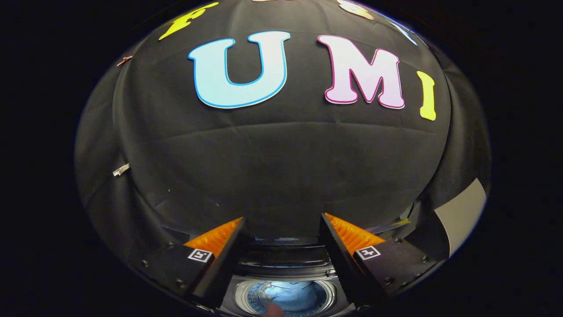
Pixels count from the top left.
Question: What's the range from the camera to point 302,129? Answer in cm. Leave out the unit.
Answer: 42.9

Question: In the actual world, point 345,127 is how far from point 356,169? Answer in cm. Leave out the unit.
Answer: 19.7

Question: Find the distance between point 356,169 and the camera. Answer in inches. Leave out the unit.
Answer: 20.4

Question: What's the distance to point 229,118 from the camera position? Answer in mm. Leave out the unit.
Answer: 388

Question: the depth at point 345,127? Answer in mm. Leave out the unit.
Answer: 433

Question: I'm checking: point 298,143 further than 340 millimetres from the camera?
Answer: yes

